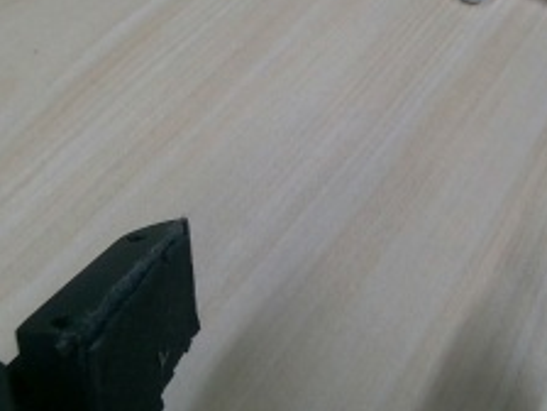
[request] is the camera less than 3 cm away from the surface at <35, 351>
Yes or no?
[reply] No
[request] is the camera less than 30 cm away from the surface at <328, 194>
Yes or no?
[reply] Yes
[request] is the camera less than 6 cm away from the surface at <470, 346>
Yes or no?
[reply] No
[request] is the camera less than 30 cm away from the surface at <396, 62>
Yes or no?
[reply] Yes
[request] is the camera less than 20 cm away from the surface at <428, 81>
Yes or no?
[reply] Yes
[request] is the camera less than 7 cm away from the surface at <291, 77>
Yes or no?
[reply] No
